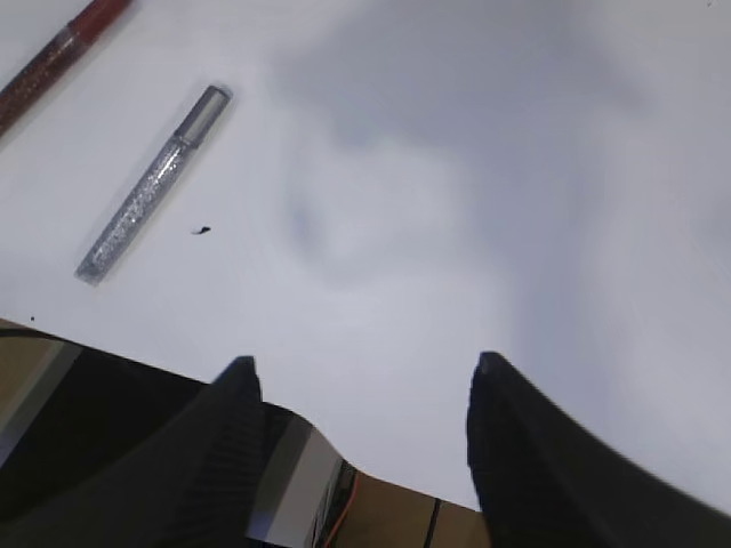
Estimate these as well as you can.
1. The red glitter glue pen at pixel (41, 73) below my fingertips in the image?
No.
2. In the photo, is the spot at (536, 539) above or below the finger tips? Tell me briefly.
The spot at (536, 539) appears below the finger tips in the photo.
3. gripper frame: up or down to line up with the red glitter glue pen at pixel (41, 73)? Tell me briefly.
The gripper should go up.
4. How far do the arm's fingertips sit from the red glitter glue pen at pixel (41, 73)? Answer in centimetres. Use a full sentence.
From the fingertips, the distance to the red glitter glue pen at pixel (41, 73) comes to 26.4 centimetres.
